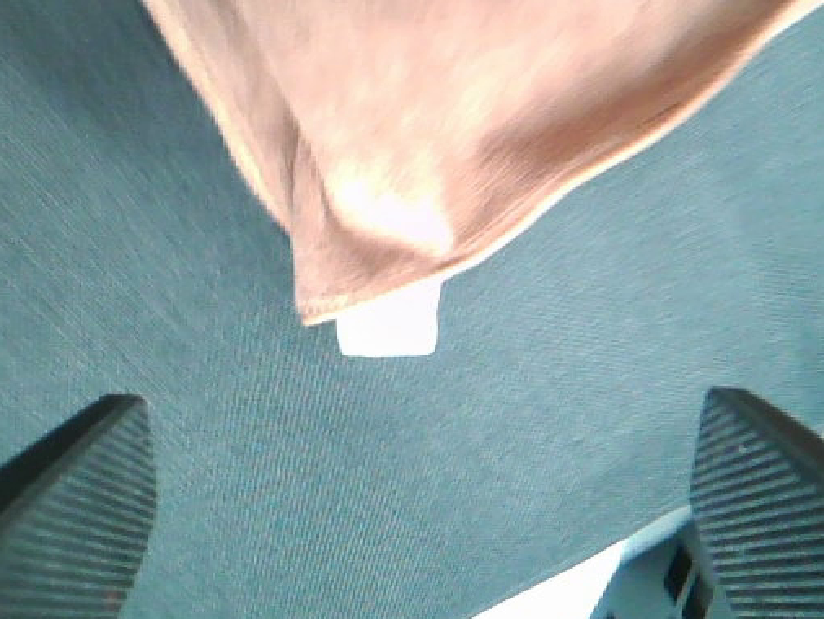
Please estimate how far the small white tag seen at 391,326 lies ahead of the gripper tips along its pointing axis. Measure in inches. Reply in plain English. Counting only the direction the gripper points, the small white tag seen at 391,326 is ahead of the jaw tips by 4.4 inches.
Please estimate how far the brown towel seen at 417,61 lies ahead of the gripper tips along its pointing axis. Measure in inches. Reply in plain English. Counting only the direction the gripper points, the brown towel seen at 417,61 is ahead of the jaw tips by 4.7 inches.
